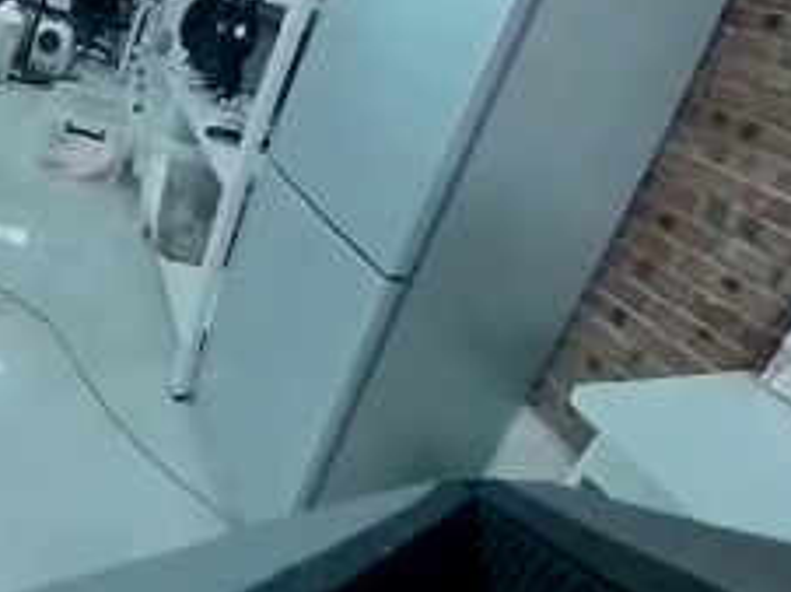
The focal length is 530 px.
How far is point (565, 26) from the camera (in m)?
0.726
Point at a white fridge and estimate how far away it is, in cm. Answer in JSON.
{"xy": [523, 12], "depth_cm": 66.5}
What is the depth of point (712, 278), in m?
0.976
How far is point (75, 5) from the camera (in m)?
3.973
